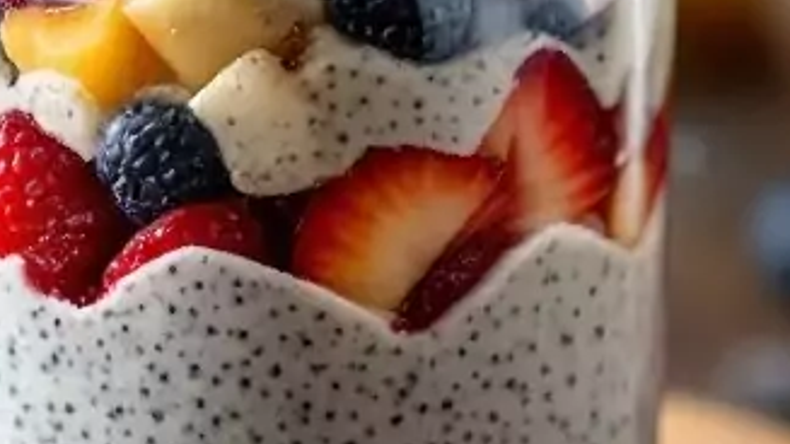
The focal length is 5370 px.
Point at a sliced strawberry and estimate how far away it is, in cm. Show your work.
Position in the image: (390, 223)
Endpoints: (300, 273), (498, 165)
Apparent span = sqrt((498 - 300)^2 + (273 - 165)^2) = 226 px
Physical span: about 2.2 cm
Depth = focal length * physical span / apparent span = 5370 * 2.2 / 226 = 52.3 cm
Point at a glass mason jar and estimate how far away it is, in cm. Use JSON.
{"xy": [327, 184], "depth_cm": 51.1}
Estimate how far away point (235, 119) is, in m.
0.51
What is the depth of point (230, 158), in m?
0.51
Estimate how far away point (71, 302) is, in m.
0.52
